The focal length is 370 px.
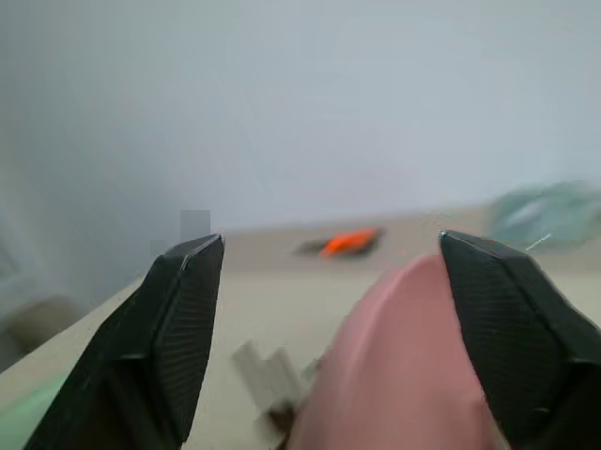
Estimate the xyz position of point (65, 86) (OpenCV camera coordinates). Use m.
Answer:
(-0.578, -0.347, 0.920)

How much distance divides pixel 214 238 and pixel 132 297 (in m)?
0.033

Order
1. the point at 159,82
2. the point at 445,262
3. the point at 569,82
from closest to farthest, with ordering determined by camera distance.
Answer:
the point at 445,262, the point at 569,82, the point at 159,82

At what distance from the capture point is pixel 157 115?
2.754 ft

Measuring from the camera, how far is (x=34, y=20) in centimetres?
87.0

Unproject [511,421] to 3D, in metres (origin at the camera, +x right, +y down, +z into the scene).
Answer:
(0.041, 0.037, 0.069)

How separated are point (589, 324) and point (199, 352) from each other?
7.1 cm

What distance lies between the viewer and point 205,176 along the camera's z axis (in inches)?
33.41

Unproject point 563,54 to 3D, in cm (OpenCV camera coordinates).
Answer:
(32.0, -20.3, 43.7)

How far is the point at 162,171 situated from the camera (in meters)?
0.898

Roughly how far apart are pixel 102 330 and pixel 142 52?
88.8cm

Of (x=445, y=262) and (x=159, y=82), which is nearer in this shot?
(x=445, y=262)

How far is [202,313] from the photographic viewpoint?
79 millimetres

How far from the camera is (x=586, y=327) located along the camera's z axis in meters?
0.060

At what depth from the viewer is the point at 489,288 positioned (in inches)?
2.93

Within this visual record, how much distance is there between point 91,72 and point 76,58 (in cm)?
5.0

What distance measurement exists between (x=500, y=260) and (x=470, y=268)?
1.1 cm

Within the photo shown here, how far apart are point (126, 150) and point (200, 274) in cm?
95.6

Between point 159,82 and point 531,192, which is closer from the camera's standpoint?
point 531,192

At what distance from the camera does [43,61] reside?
91.3 cm

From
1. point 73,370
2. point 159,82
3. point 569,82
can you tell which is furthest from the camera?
point 159,82

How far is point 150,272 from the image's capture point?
73 mm

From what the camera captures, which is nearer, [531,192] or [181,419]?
[181,419]
